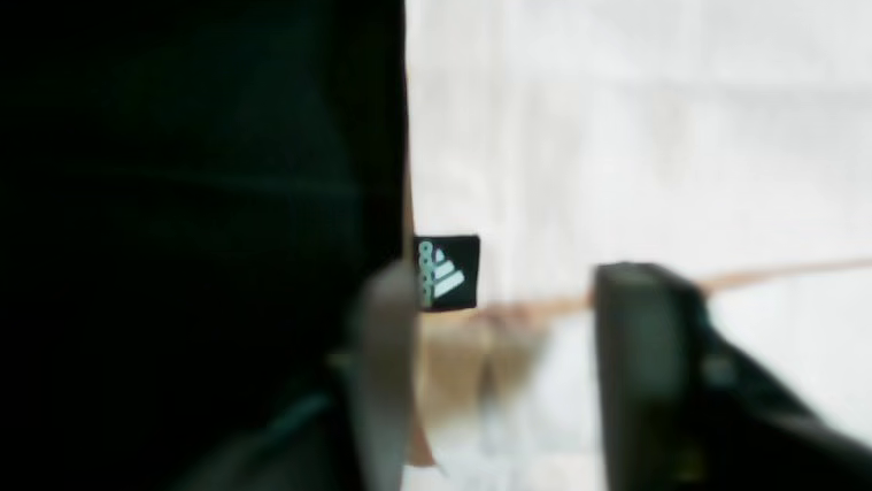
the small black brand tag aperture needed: 0.015 m.
